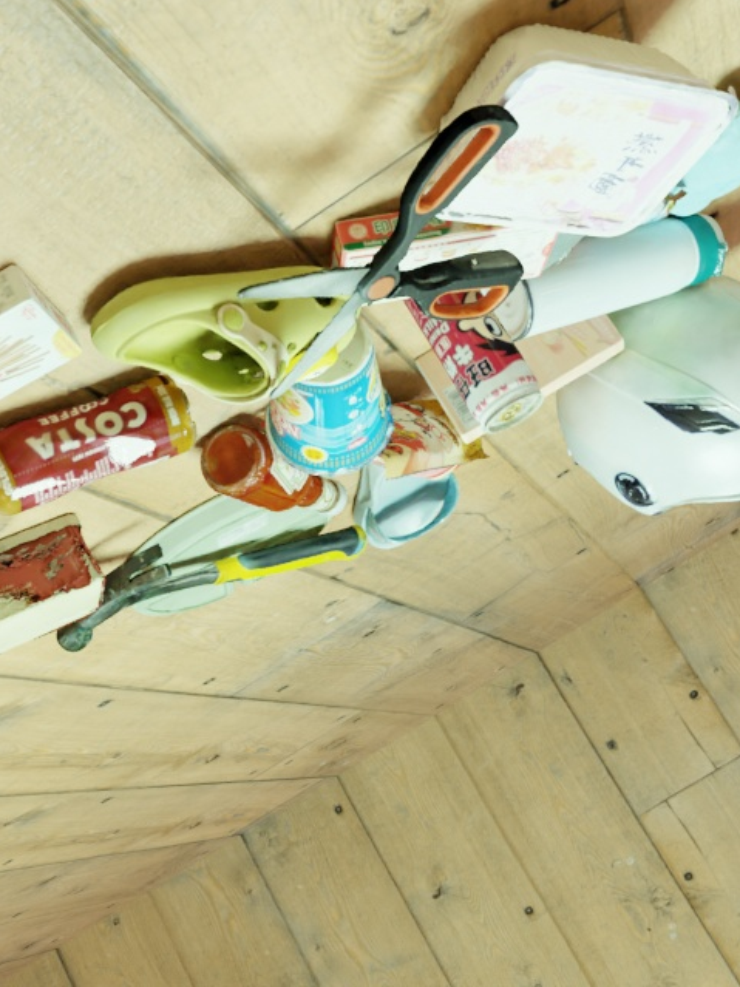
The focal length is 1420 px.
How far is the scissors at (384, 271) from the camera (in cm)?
84.9
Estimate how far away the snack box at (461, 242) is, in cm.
97.1
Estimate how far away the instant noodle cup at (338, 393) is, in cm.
103.6
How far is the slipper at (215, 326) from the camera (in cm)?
90.6
